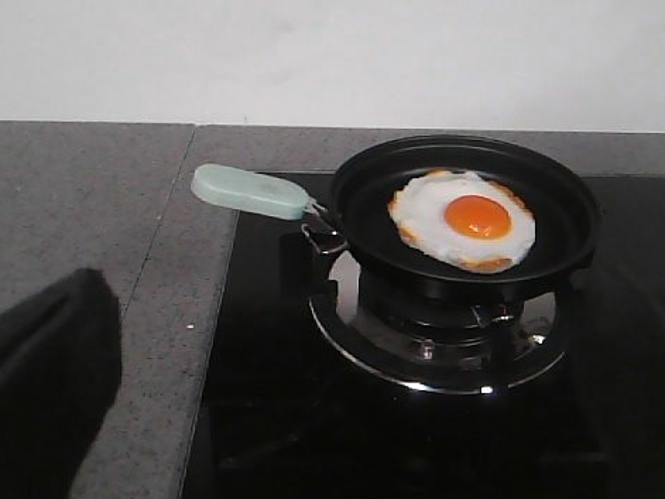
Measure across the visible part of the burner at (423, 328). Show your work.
Physical span: about 15.7 cm
Edges: (311, 307), (561, 356)
Span in pixels = sqrt((561 - 311)^2 + (356 - 307)^2) = 255 px
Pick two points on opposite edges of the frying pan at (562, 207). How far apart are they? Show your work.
Physical span: about 23.0 cm
Edges: (192, 186), (595, 235)
Span in pixels = sqrt((595 - 192)^2 + (235 - 186)^2) = 406 px
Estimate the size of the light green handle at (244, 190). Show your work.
Physical span: about 6.5 cm
Edges: (192, 179), (310, 204)
Span in pixels = sqrt((310 - 192)^2 + (204 - 179)^2) = 121 px
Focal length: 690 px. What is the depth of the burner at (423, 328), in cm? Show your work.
Depth = focal length * physical span / span in pixels = 690 * 15.7 / 255 = 42.5 cm
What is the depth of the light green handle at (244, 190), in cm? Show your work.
Depth = focal length * physical span / span in pixels = 690 * 6.5 / 121 = 37.1 cm
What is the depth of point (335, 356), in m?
0.421
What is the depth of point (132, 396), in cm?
39.5
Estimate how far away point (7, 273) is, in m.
0.484
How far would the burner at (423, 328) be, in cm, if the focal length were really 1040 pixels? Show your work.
Depth = focal length * physical span / span in pixels = 1040 * 15.7 / 255 = 64.0 cm
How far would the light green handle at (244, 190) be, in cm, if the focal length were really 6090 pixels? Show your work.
Depth = focal length * physical span / span in pixels = 6090 * 6.5 / 121 = 327.1 cm
